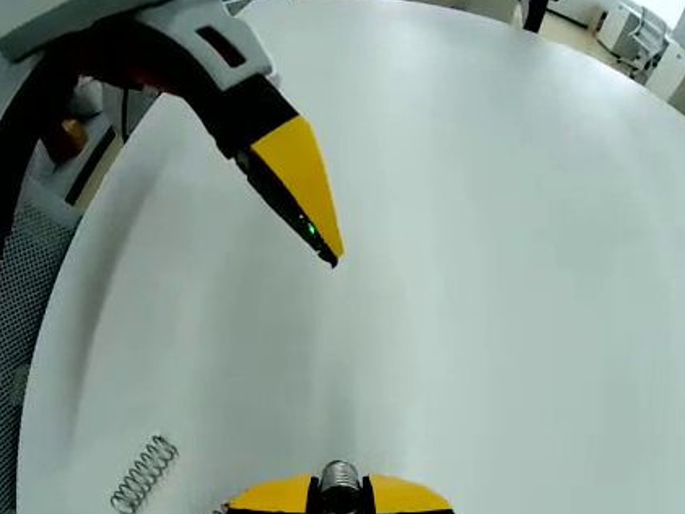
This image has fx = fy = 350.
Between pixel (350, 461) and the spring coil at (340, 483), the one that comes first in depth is the spring coil at (340, 483).
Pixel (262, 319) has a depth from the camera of 18.2 centimetres.
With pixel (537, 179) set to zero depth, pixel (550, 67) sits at 12.6 centimetres.
